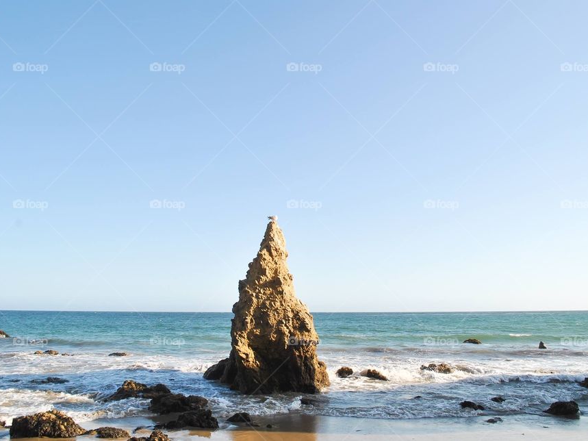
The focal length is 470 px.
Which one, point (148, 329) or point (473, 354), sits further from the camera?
point (148, 329)

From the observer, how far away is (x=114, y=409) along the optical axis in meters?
13.9

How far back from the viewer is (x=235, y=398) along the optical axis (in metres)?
16.0

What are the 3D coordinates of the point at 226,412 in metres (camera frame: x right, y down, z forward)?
(-2.01, 5.72, 14.00)

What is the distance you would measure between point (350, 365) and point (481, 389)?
7412 mm

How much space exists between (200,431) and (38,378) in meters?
12.1

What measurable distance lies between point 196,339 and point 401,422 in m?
31.1

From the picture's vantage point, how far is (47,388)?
17.6 meters

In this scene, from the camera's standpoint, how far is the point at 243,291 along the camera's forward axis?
18.2 metres

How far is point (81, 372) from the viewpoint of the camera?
72.5ft

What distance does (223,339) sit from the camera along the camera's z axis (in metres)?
41.2

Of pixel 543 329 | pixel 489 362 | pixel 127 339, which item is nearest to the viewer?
pixel 489 362

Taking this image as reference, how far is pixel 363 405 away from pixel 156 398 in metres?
6.50

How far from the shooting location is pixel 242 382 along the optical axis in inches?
678

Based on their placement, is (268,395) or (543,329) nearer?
(268,395)

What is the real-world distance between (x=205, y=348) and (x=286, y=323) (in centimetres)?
1830

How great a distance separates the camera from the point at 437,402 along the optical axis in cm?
1577

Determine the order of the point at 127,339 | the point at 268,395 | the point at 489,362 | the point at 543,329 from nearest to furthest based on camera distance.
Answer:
1. the point at 268,395
2. the point at 489,362
3. the point at 127,339
4. the point at 543,329

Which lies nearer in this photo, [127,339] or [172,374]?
[172,374]

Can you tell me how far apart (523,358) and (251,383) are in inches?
761

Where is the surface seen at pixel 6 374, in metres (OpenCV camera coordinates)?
(-12.99, 6.96, 21.22)

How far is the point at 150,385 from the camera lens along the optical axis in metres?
18.3

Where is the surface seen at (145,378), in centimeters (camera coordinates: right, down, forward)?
(-644, 686, 2039)
